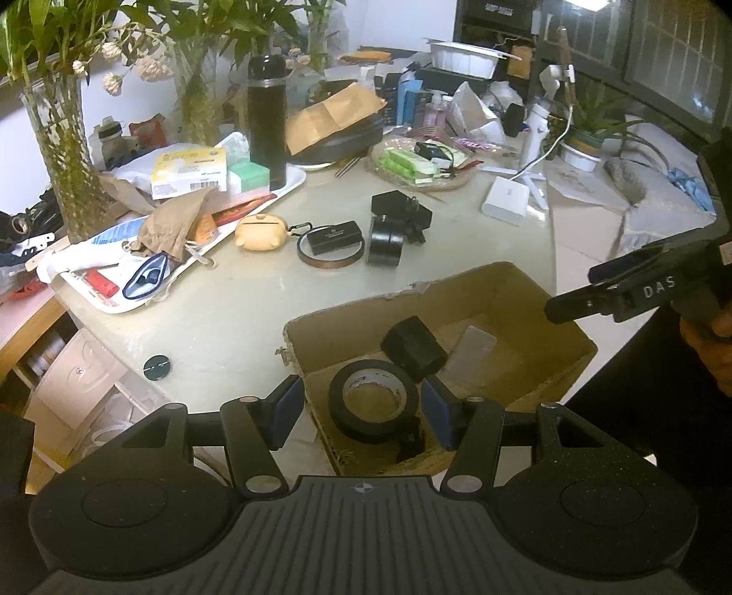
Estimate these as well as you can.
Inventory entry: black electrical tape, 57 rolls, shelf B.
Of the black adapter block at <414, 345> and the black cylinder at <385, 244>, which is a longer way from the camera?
the black cylinder
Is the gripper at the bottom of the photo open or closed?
It is open.
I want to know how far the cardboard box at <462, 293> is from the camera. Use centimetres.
about 32.5 centimeters
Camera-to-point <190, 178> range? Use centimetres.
about 39.5 centimeters
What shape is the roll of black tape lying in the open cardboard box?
It is a round ring with a hole in the middle.
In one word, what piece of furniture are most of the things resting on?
Table
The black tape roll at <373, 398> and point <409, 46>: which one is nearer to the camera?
the black tape roll at <373, 398>
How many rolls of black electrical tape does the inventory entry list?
The entry lists 57 rolls of black electrical tape.
